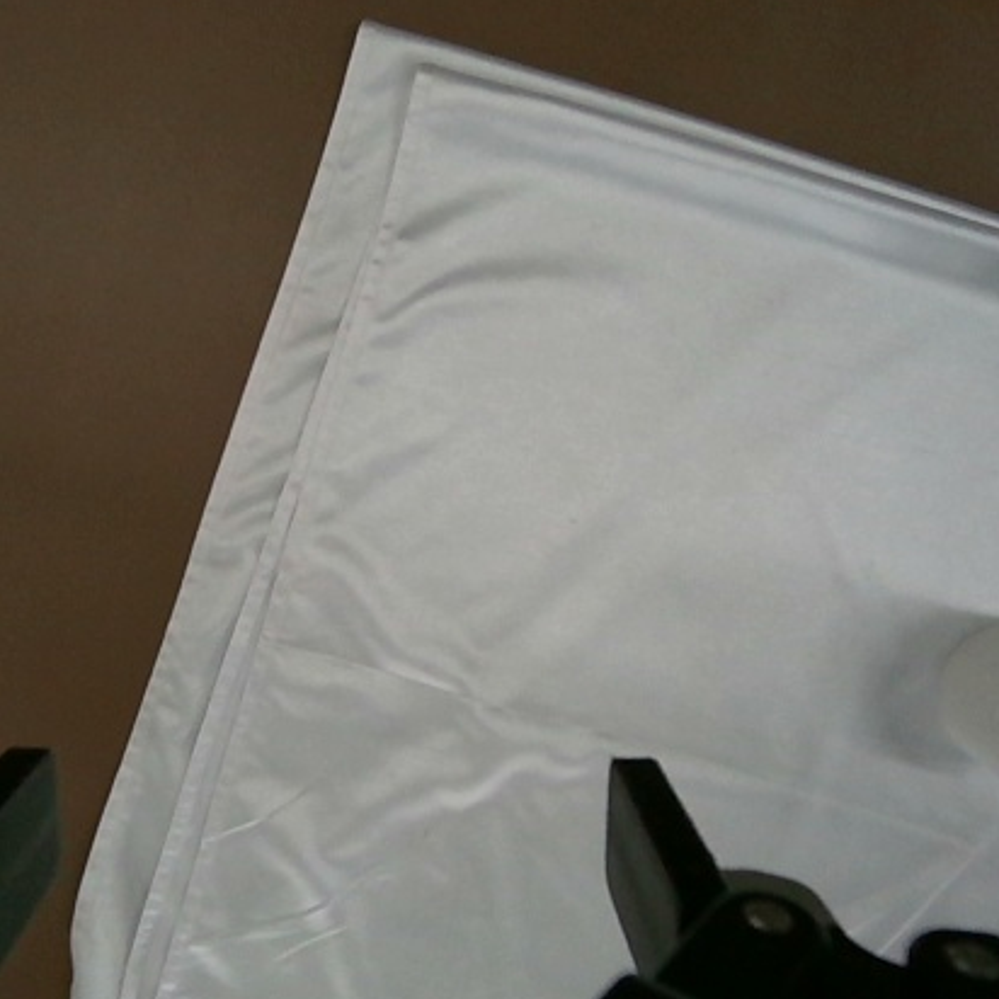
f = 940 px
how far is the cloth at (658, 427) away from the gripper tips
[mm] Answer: 428 mm
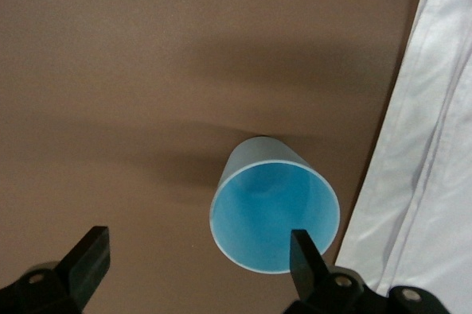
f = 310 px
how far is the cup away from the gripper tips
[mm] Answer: 114 mm
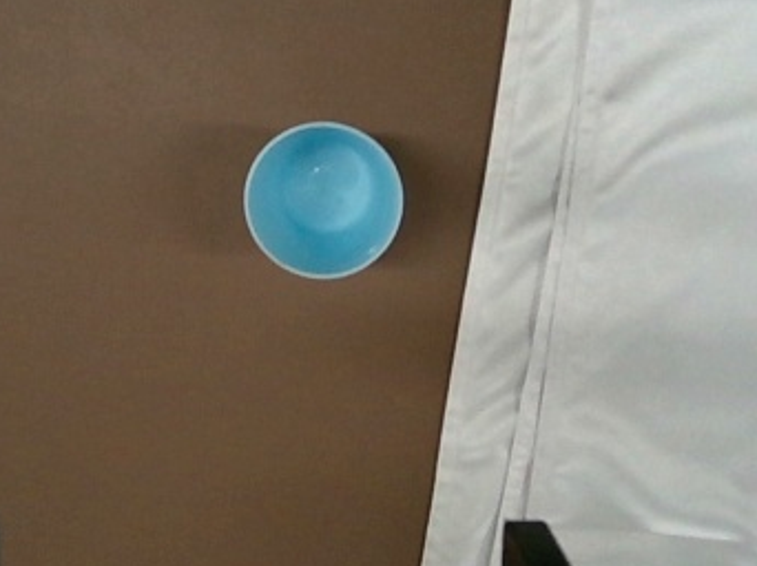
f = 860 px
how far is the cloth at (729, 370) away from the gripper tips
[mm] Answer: 422 mm
